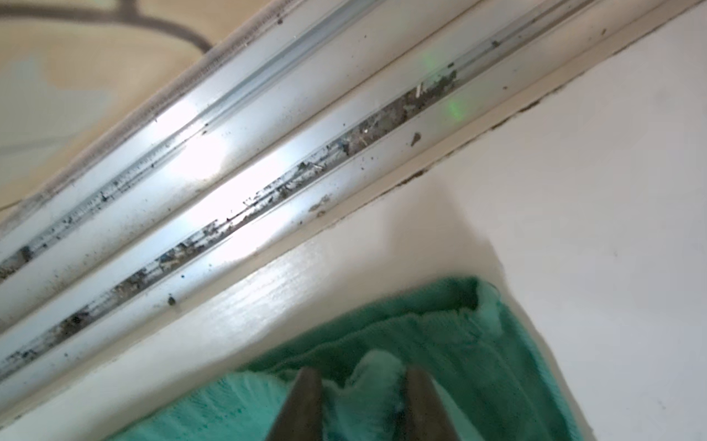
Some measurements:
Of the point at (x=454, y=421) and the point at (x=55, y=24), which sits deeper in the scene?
The point at (x=454, y=421) is the farther one.
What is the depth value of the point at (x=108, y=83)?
I'd estimate 124 mm.
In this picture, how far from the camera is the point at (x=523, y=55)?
It's roughly 122 mm from the lens.
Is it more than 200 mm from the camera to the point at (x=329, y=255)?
no
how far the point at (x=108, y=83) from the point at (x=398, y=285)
It's about 119 mm.
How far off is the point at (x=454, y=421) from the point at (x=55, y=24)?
Just about 153 mm.
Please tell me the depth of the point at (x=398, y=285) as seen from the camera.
Roughly 135 mm.
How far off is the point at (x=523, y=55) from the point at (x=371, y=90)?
Roughly 54 mm.
